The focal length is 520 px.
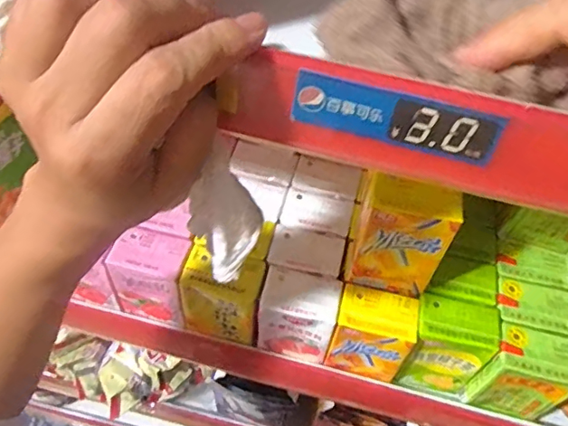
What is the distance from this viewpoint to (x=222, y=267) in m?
0.260

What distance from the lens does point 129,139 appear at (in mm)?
180

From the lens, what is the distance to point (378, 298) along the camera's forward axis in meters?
0.435

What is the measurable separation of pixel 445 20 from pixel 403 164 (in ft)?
0.189

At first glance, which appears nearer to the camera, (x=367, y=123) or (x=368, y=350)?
(x=367, y=123)

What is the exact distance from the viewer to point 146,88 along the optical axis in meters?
0.176

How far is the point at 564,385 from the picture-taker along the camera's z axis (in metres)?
0.409

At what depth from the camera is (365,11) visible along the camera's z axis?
207 mm

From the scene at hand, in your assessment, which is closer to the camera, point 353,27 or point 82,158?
point 82,158

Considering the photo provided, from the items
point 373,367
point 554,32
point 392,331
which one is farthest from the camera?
point 373,367

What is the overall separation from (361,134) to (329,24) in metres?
0.048

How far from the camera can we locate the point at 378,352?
1.452ft

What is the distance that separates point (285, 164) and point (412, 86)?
1.063ft

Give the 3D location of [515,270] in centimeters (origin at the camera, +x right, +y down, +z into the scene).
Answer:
(20.4, 5.1, 46.0)

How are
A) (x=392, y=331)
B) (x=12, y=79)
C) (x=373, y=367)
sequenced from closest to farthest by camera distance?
1. (x=12, y=79)
2. (x=392, y=331)
3. (x=373, y=367)

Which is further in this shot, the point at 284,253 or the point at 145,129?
the point at 284,253

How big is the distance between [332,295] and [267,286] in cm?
5.4

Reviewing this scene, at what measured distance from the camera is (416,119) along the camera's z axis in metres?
0.201

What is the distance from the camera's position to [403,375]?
48.8cm

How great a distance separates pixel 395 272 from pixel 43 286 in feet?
0.869

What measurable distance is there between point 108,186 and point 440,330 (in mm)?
312

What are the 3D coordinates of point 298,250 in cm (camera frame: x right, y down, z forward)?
(1.2, 3.3, 45.9)

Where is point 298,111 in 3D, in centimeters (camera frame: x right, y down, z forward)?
(0.6, -4.1, 21.3)
